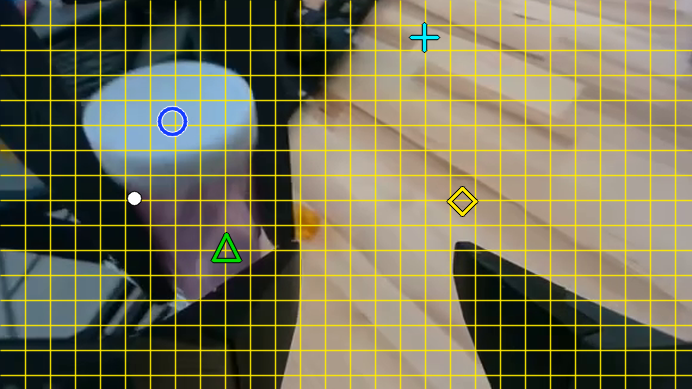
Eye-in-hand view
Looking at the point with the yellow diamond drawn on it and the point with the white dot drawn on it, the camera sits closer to the point with the white dot drawn on it.
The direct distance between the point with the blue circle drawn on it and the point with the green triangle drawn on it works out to 3.0 cm.
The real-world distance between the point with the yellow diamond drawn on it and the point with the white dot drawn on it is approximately 36.5 cm.
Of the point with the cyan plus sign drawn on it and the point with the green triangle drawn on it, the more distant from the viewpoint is the point with the cyan plus sign drawn on it.
